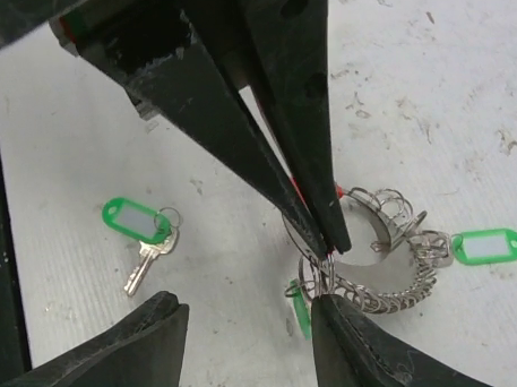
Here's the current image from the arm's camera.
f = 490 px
Input: If the camera image were mistakenly flipped horizontally, would the green-tagged key seen at (138, 222) appear to the left or right of the gripper?
Output: right
Input: Swiping the bare silver key seen at (152, 251) away from the gripper: right or left, from the camera's view?
Output: left
Input: If the image were rotated by two quarter turns, would the green-tagged key seen at (138, 222) sit on the right or left?
Output: right
Input: Would a gripper entering from the left border of the photo reach the bare silver key seen at (152, 251) sooner than one entering from the right border?
Output: yes
